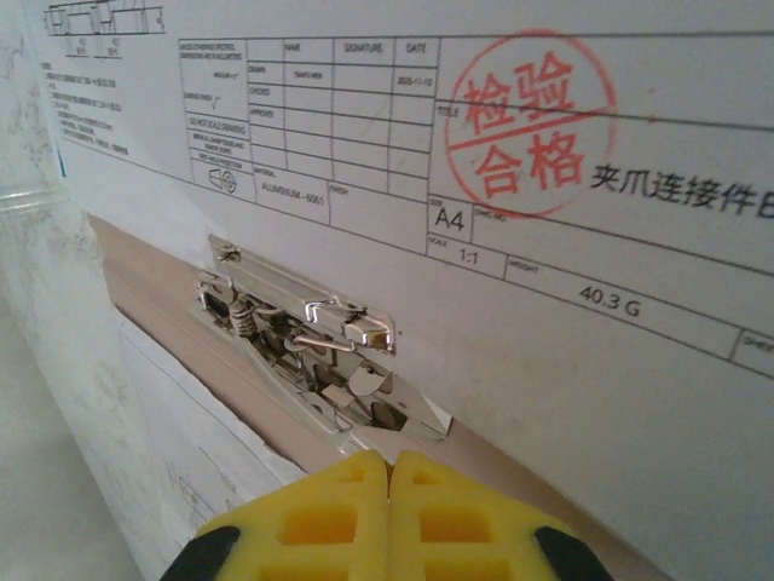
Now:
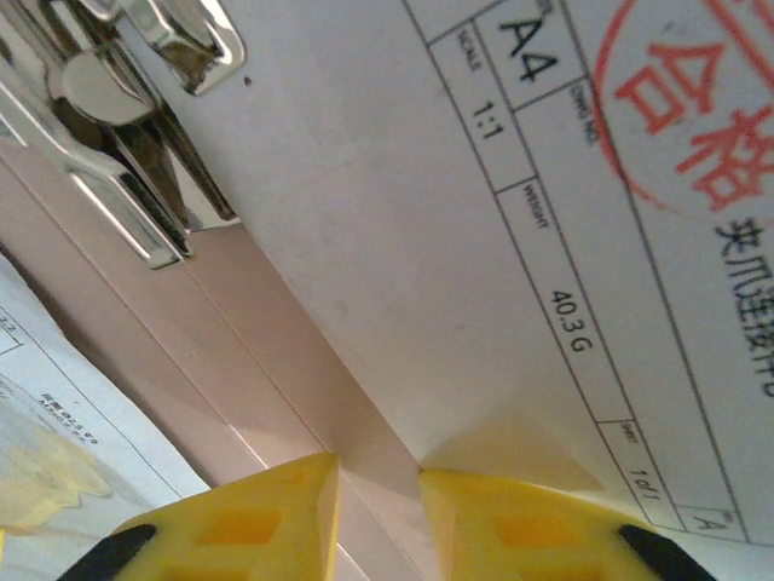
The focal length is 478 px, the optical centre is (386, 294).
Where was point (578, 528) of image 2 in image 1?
on the gripper
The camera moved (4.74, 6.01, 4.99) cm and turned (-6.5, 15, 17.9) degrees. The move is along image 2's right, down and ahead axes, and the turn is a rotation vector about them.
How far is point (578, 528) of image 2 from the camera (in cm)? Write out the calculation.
In image 1: it moves with the camera, so can't triangulate
Depth by eye ≈ 6.5 cm
